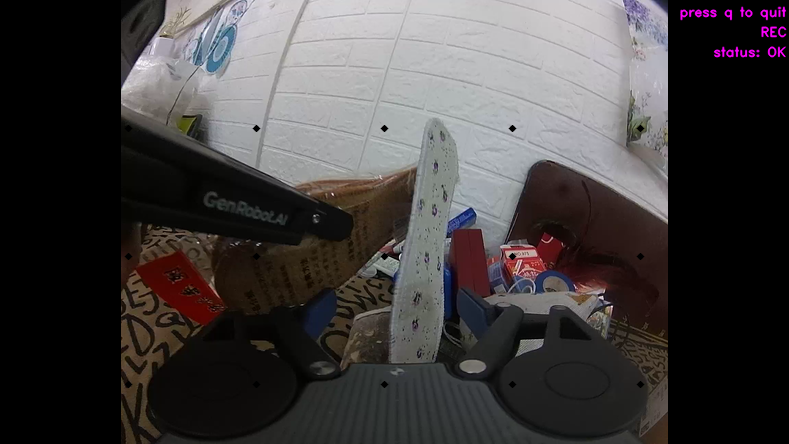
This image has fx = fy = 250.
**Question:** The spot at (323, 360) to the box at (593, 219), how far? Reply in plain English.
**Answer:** I get 472 millimetres.

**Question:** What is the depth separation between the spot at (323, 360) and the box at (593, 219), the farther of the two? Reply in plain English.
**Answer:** 296 millimetres behind.

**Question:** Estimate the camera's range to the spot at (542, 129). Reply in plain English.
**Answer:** I'd estimate 376 millimetres.

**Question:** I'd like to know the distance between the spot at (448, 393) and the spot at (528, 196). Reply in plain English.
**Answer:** Roughly 423 millimetres.

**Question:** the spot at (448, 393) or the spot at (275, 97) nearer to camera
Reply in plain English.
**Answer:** The spot at (448, 393) is nearer the lens.

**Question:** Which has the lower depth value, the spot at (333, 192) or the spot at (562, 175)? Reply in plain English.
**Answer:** The spot at (333, 192), it seems.

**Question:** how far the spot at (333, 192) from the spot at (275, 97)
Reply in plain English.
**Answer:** Roughly 610 millimetres.

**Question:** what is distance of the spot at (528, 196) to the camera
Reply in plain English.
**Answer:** It's roughly 398 millimetres from the lens.

